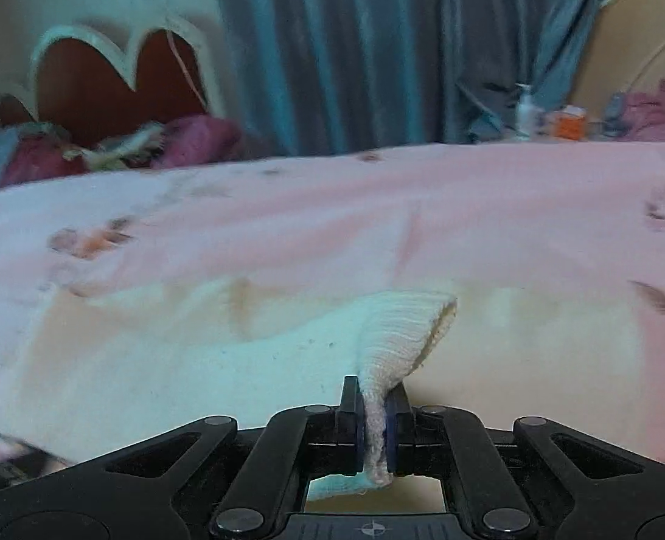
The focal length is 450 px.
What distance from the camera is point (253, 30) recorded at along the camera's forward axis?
1375 millimetres

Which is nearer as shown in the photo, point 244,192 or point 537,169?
point 537,169

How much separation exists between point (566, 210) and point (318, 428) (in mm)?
321

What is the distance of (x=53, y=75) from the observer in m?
1.635

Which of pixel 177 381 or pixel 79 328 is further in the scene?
pixel 79 328

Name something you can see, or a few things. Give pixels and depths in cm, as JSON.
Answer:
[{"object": "cream knit sweater", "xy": [179, 358], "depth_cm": 28.9}, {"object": "pink floral bedsheet", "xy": [495, 224], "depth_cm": 33.8}]

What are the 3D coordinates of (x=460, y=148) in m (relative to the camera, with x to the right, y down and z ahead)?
(0.133, -0.129, 0.454)

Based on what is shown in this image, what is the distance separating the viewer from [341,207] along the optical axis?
39.5cm

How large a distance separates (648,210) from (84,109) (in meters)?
2.053

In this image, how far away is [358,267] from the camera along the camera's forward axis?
331mm

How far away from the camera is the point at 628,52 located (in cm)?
110.3

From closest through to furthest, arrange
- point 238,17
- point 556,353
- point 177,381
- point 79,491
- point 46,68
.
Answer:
point 79,491 < point 556,353 < point 177,381 < point 238,17 < point 46,68

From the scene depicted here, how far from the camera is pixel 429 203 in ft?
1.224

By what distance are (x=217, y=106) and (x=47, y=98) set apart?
0.923 meters

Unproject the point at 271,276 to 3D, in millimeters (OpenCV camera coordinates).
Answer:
(-46, 5, 341)

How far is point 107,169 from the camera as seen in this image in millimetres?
1402

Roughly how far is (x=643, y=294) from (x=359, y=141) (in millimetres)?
1361

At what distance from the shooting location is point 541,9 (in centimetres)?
112.8
